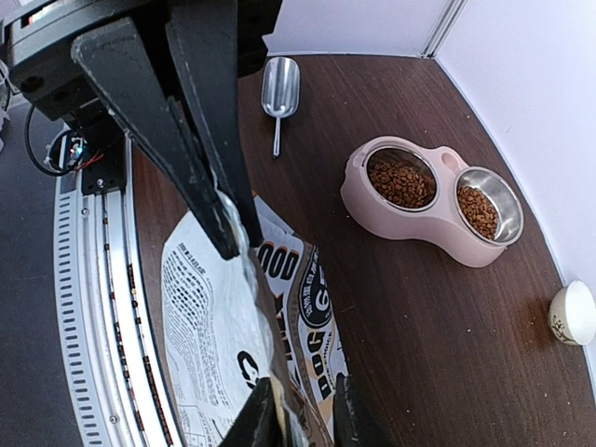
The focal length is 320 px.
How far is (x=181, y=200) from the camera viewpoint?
0.410 meters

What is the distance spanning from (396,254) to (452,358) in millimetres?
173

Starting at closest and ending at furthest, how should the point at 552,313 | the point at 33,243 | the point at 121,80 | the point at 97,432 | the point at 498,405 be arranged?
the point at 121,80, the point at 97,432, the point at 33,243, the point at 498,405, the point at 552,313

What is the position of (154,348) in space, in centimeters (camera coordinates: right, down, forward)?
(-17.6, 15.1, 32.5)

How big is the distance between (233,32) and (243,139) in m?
0.407

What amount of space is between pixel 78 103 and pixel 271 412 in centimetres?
13.3

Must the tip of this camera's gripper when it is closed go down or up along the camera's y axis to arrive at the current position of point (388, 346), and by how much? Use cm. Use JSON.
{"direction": "down", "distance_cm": 10.8}

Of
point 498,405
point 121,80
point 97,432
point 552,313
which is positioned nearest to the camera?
point 121,80

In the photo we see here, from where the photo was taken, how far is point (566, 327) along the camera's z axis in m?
0.373

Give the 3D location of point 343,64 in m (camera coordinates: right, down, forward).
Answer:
(0.085, -0.325, 0.599)

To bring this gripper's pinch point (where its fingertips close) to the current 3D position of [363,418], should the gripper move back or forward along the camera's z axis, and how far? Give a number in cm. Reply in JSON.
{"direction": "back", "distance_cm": 2.6}

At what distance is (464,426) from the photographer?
0.342 meters

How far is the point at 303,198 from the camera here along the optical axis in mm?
445

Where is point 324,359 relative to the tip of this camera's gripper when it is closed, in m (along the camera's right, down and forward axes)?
(0.015, 0.051, 0.133)

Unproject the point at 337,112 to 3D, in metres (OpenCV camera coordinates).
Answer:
(0.062, -0.192, 0.532)

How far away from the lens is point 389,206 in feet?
1.332

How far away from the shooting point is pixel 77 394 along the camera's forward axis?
273mm

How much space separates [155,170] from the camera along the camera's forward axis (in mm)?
420

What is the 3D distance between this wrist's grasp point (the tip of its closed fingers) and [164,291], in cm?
12.8

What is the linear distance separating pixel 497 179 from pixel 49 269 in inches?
27.09

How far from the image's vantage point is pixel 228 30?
2.99 inches

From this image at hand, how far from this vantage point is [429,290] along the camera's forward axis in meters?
0.422

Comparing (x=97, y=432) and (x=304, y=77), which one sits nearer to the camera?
(x=97, y=432)

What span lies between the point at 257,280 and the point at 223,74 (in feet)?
0.192

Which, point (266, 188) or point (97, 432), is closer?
point (97, 432)

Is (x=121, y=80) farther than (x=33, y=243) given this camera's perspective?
No

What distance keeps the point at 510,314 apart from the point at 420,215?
0.808 feet
